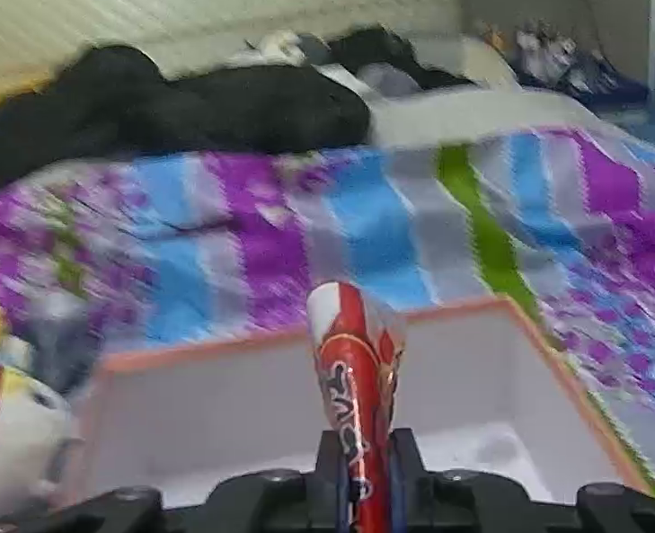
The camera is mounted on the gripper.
From where the picture was taken, point x=455, y=452 is about 50 cm away.
Measured from the camera, the farther of point x=109, y=342 and point x=418, y=337 is point x=109, y=342.
Of the two, point x=300, y=99 and point x=407, y=423, the farther is point x=300, y=99.
In camera coordinates, point x=611, y=401 has a depth of 52 cm.
In this image, the depth of point x=193, y=291 is roughly 70 cm.
Point x=109, y=342 and point x=455, y=452 sit about 38 cm from each other.
